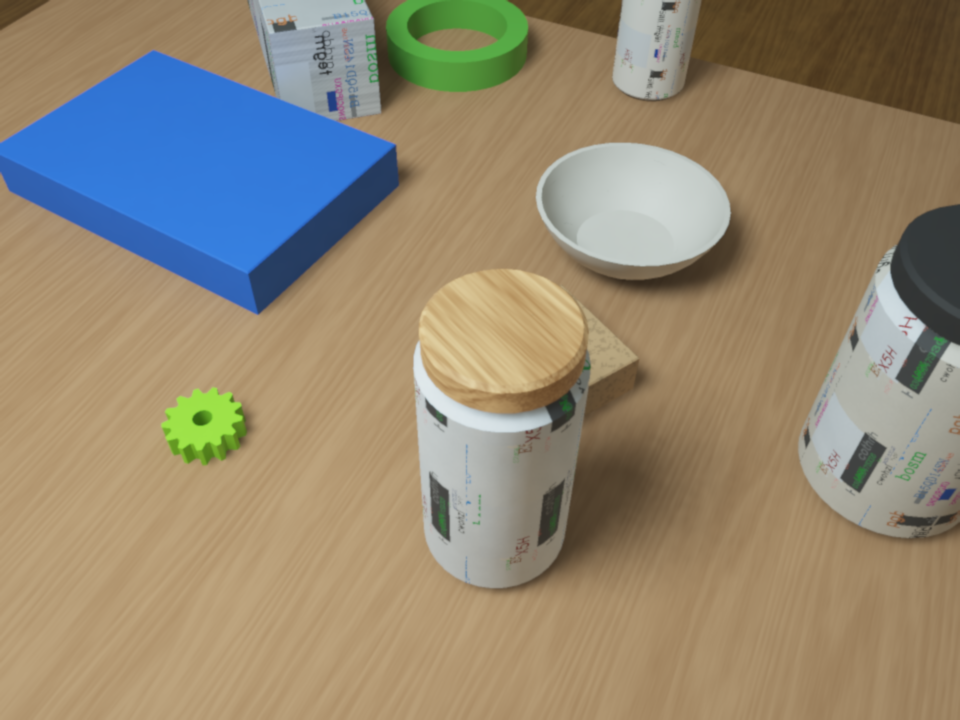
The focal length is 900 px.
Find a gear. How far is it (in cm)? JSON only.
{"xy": [204, 426], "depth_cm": 44.5}
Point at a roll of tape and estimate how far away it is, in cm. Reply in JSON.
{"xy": [457, 64], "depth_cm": 64.9}
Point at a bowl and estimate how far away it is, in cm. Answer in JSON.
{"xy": [632, 209], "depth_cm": 57.2}
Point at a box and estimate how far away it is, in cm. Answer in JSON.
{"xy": [202, 176], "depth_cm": 54.2}
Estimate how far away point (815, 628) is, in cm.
39.4
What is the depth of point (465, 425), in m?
0.314
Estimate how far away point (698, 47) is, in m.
1.909
